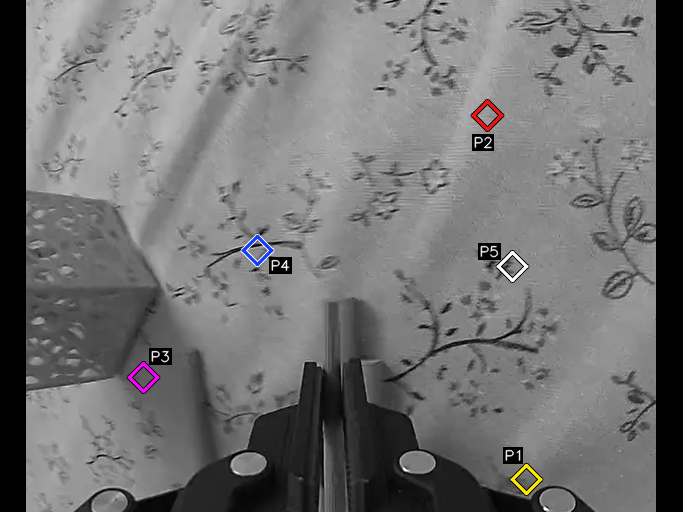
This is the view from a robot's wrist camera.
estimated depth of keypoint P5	12.2 cm
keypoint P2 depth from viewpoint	12.4 cm
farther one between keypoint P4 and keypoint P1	Keypoint P4
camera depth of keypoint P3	19.7 cm
